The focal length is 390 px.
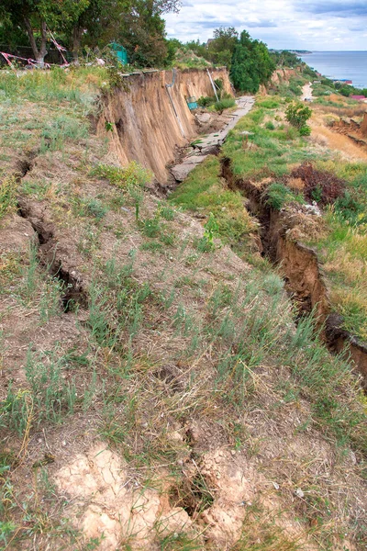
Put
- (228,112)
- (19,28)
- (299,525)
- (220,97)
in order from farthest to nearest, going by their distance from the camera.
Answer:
1. (220,97)
2. (228,112)
3. (19,28)
4. (299,525)

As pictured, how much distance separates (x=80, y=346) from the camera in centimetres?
327

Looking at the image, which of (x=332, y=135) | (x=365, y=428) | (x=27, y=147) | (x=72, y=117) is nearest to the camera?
(x=365, y=428)

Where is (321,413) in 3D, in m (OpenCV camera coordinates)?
(1.28, 1.28, 3.66)

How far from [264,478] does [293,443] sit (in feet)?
1.62

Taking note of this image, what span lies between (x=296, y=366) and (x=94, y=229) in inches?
111

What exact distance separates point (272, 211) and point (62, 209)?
6.86 metres

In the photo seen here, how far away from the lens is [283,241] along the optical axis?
9.29 meters

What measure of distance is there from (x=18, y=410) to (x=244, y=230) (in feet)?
25.2

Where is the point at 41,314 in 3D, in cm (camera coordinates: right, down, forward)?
(-120, 33, 334)

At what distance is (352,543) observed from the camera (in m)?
2.86

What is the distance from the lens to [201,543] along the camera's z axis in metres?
2.41

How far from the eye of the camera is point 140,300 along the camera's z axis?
398 centimetres

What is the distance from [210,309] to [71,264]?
61.1 inches

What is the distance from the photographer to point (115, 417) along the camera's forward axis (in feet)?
9.25

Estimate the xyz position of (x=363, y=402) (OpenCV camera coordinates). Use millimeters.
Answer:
(1890, 1332, 4133)

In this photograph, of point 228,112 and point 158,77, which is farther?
point 228,112

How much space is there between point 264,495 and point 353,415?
141cm

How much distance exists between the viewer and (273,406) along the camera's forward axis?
3.46 meters

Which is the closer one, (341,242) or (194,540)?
(194,540)

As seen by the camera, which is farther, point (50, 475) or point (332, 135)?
point (332, 135)

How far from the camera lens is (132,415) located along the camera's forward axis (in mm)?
2881

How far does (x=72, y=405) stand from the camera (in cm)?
271
